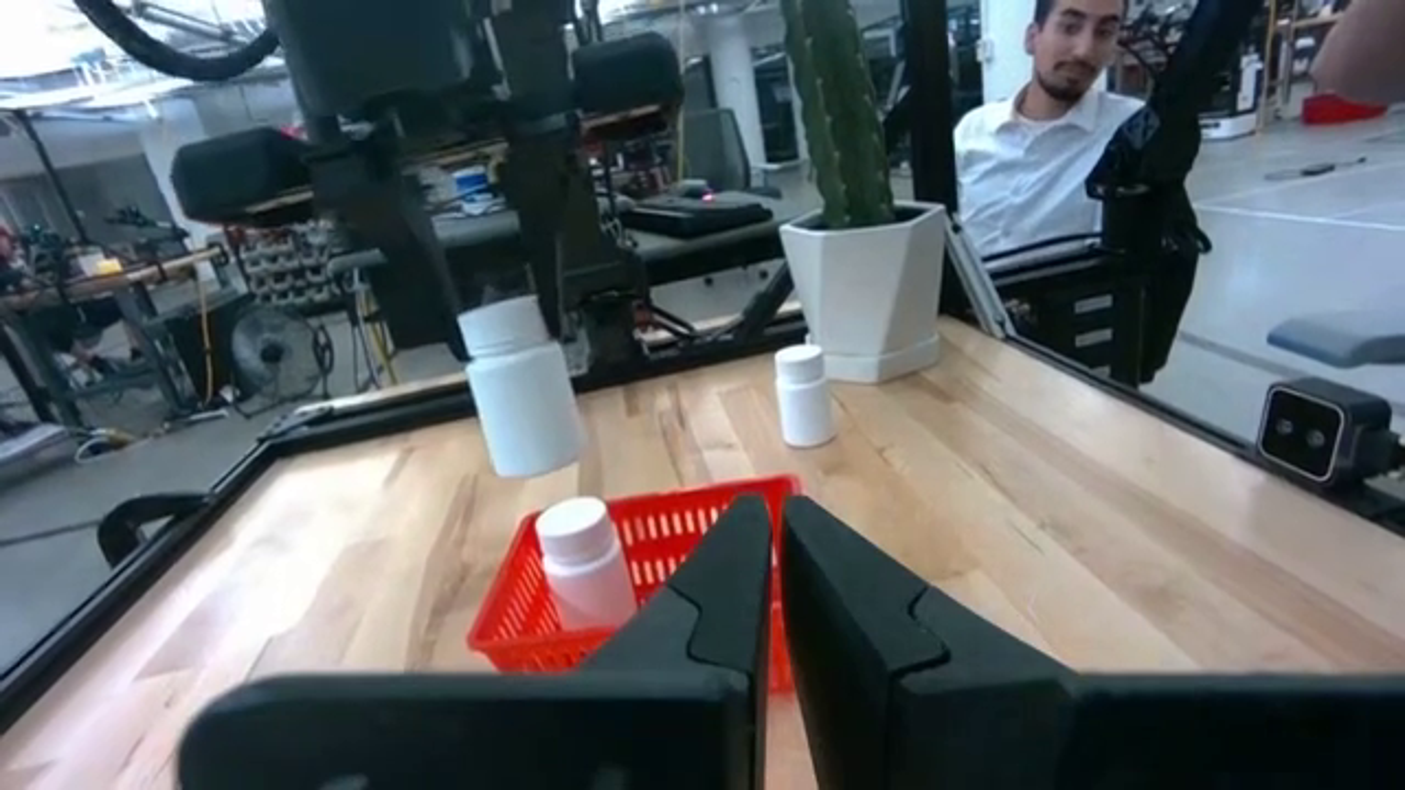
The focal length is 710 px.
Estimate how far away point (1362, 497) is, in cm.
36.5
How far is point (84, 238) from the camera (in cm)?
339.4
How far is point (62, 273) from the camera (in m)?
3.20
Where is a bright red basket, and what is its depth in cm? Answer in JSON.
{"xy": [523, 617], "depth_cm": 32.2}
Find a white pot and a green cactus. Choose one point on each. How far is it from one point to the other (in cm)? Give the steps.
White pot: pixel (866, 271), depth: about 58.9 cm
Green cactus: pixel (826, 58), depth: about 58.1 cm
Gap in the image plane: about 17.7 cm
Depth gap = 58.9 - 58.1 = 0.8 cm
Distance = sqrt(gap in the image plane^2 + depth gap^2) = sqrt(17.7^2 + 0.8^2) = 17.7 cm
